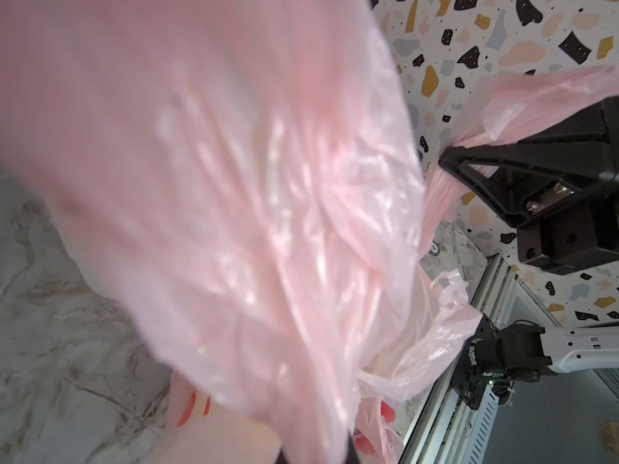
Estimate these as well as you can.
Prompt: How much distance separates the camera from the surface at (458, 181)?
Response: 7.0 in.

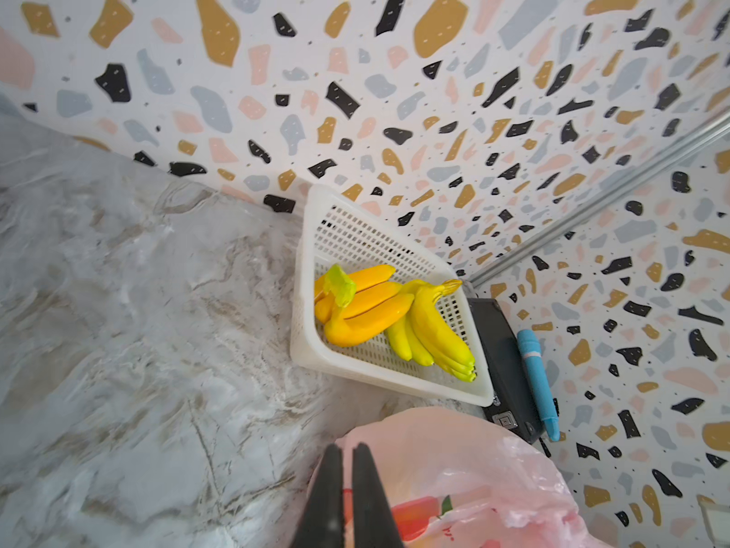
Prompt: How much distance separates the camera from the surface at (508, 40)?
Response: 16.4 in.

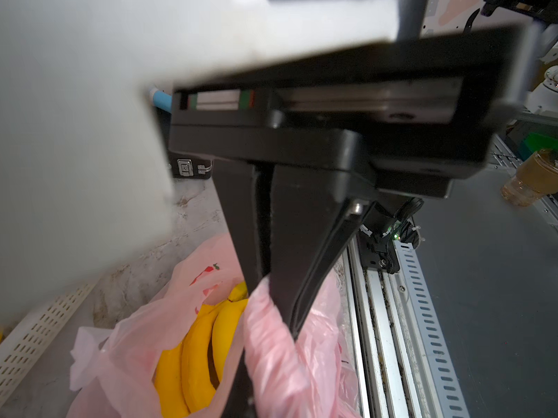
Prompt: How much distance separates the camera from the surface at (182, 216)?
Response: 17.7 in.

